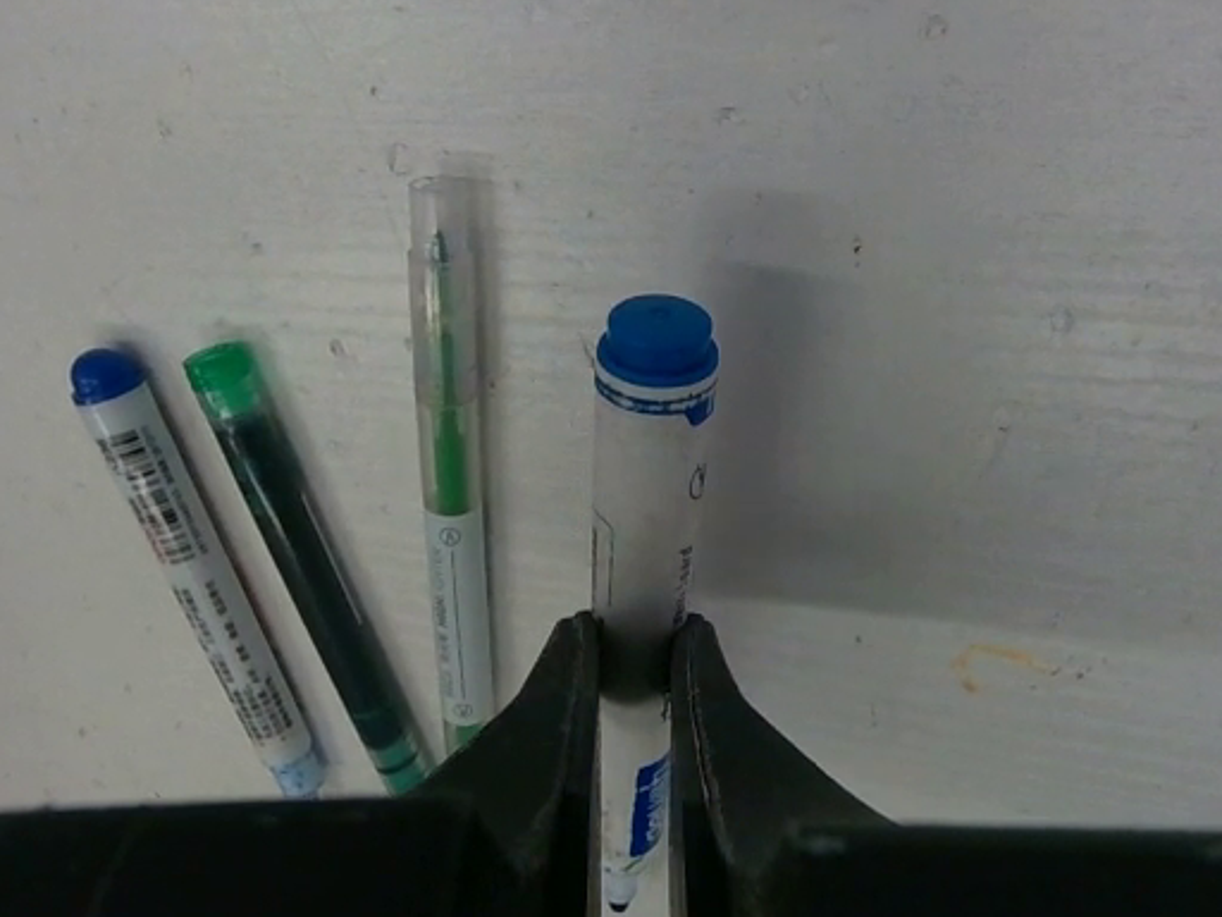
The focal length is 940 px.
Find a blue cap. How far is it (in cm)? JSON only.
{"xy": [103, 376], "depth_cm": 15.6}
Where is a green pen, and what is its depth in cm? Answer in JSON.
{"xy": [442, 268], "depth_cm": 13.4}
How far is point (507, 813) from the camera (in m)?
0.071
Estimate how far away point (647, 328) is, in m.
0.108
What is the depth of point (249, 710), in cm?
18.9
